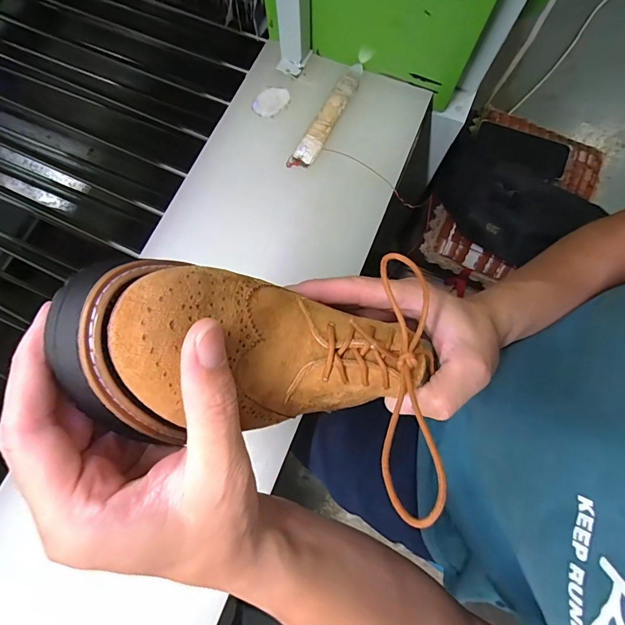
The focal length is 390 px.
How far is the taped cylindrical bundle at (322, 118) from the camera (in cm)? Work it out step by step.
Edge pixels: (362, 63), (295, 167)
Physical span ≈ 15.5 cm
Apparent span = sqrt((362 - 295)^2 + (167 - 63)^2) = 124 px
Depth = focal length * physical span / apparent span = 390 * 15.5 / 124 = 48.8 cm
